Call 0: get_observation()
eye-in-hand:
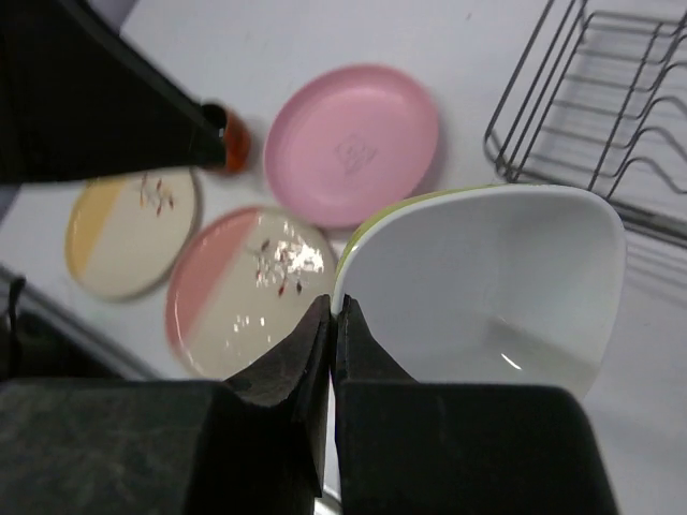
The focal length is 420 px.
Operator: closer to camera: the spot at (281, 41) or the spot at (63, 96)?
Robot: the spot at (63, 96)
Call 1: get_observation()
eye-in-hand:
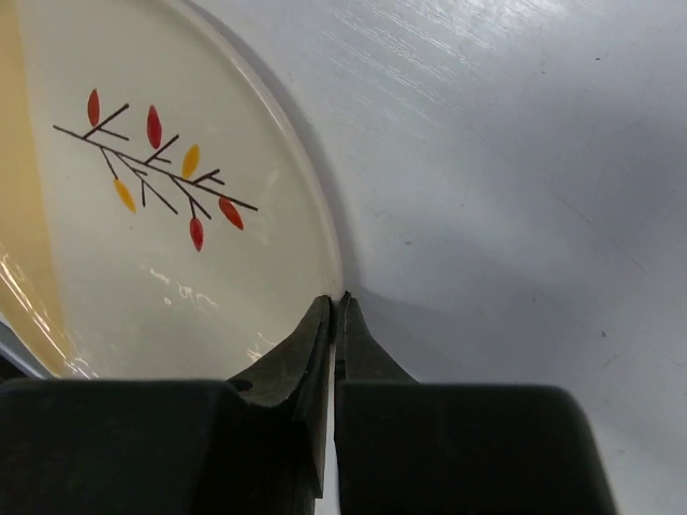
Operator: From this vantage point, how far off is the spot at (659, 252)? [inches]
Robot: about 4.2 inches
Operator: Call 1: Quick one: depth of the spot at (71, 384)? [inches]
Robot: about 1.4 inches
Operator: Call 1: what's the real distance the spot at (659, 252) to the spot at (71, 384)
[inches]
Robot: about 5.0 inches
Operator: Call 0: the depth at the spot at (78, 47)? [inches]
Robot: about 5.7 inches
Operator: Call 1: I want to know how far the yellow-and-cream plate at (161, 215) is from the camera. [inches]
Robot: about 6.3 inches
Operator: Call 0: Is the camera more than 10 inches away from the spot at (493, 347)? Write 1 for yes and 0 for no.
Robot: 0
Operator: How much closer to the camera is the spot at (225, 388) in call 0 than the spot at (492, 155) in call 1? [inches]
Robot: 3.0 inches
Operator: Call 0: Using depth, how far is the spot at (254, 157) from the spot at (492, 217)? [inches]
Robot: about 16.5 inches
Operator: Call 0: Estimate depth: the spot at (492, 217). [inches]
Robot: about 5.9 inches
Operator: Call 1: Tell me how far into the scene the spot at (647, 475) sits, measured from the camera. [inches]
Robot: about 5.3 inches
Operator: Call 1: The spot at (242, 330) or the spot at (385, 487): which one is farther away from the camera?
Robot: the spot at (242, 330)
